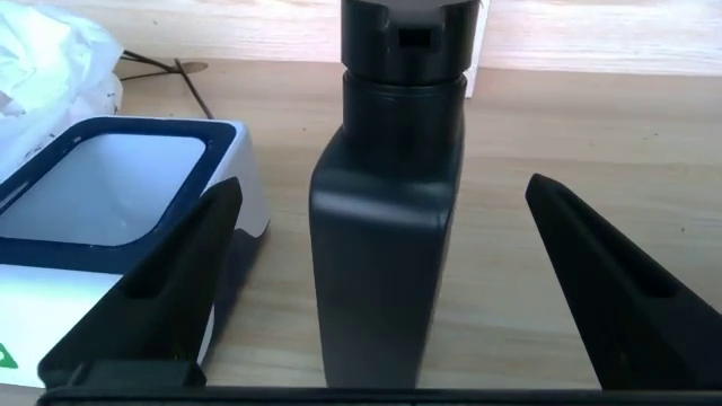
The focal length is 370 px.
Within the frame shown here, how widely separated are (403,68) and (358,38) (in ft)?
0.039

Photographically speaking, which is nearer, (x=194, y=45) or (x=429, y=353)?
(x=429, y=353)

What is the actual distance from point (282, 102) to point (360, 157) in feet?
1.044

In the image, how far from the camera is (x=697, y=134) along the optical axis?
12.88 inches

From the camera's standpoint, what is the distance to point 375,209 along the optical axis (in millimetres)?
89

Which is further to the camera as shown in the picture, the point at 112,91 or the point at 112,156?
the point at 112,91

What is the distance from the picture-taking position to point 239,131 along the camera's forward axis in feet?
0.614

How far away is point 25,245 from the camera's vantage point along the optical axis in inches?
5.32

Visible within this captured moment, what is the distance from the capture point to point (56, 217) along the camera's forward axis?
0.153 metres

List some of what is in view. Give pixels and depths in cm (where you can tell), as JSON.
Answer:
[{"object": "black bottle", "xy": [389, 214], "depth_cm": 8.8}, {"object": "white barcode scanner", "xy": [113, 209]}]

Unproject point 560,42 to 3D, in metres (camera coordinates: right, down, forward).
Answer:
(0.234, -0.191, 0.435)

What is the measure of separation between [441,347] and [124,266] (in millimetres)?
132

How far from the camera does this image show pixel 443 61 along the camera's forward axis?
82 millimetres

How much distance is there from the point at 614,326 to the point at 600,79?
44.6cm

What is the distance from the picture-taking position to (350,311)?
11.2 centimetres

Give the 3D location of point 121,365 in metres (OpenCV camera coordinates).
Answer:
(-0.041, 0.027, 0.063)

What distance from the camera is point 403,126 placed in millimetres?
89
